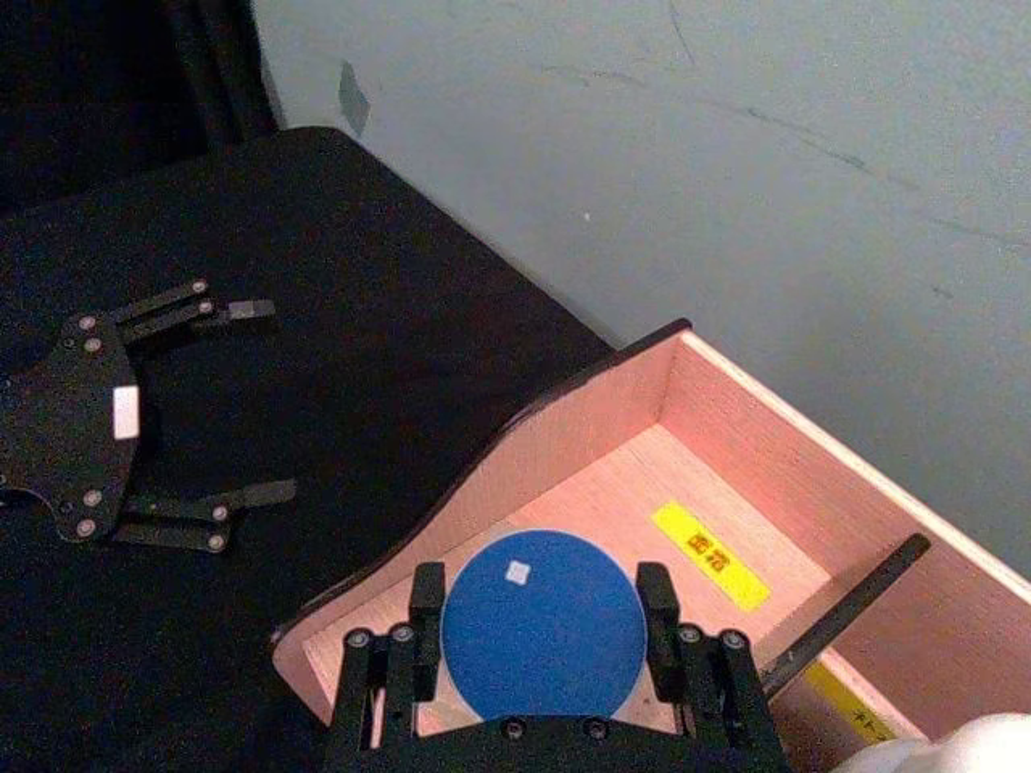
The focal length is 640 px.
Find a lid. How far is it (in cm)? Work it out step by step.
Pixel: (543, 619)
Edge pixels: (443, 627), (643, 619)
Span in the image = √((643 − 443)² + (627 − 619)²) = 200 px
Real span ≈ 4.8 cm
Depth = focal length × real span / span in the image = 640 × 4.8 / 200 = 15.4 cm
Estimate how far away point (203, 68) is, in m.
0.74
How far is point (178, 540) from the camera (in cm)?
21.9
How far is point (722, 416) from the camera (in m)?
0.24
